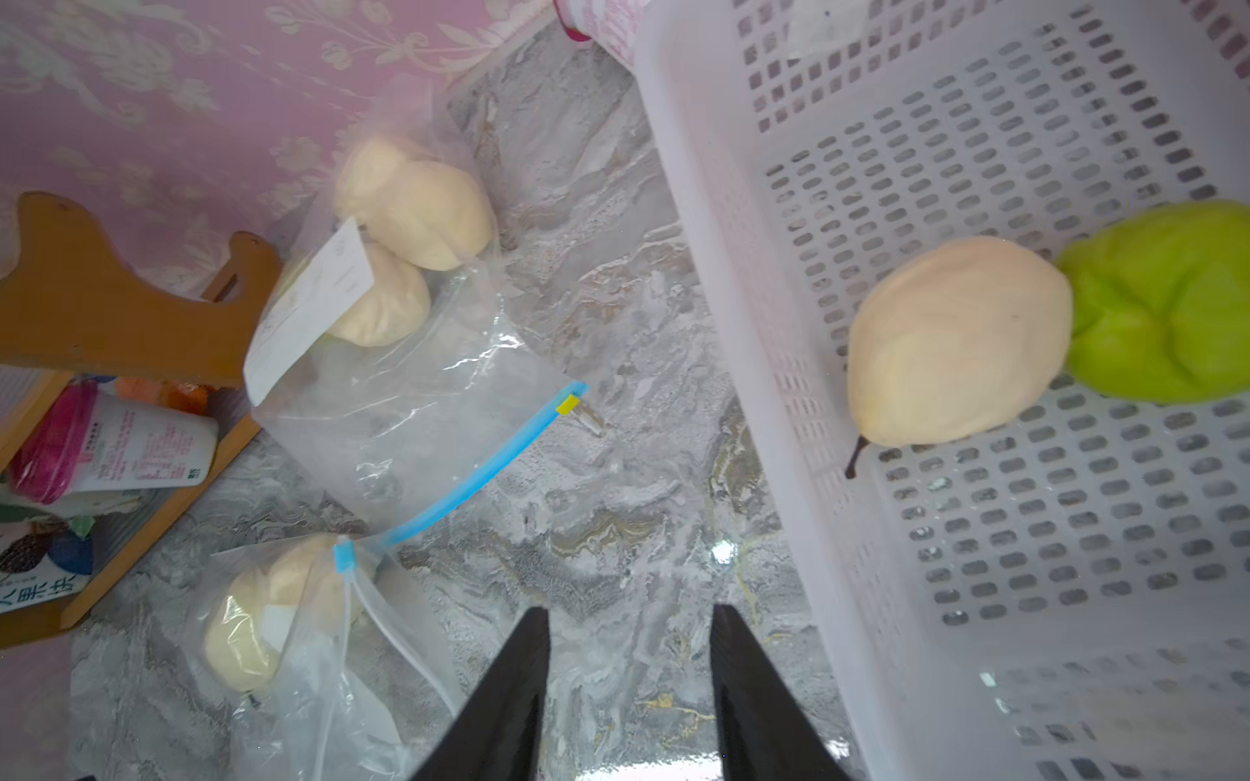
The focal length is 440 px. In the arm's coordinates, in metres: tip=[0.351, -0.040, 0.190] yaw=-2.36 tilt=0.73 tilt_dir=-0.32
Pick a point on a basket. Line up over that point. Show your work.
Basket: at (730, 284)
Going straight down, the gripper lands at: (744, 527)
Gap right in the image ≈ 0.014 m, after correcting for the viewing angle (in raw pixels, the point is left of the landing spot)
Gap up in the image ≈ 0.098 m
Image right, in the arm's axes = (cos(yaw), sin(yaw)) = (cos(-2.36), sin(-2.36)) = (-0.710, -0.704)
Image up, in the arm's axes = (-sin(yaw), cos(yaw)) = (0.704, -0.710)
Move = gap right × image right + gap up × image up = 0.014 × (-0.710, -0.704) + 0.098 × (0.704, -0.710) = (0.059, -0.079) m
Goal = tip + move = (0.351, -0.040) + (0.059, -0.079) = (0.410, -0.119) m
Length of the move = √(0.059² + (-0.079)²) = 0.099 m
Already lined up (within 0.02 m)? 0.099 ≥ 0.02, so no
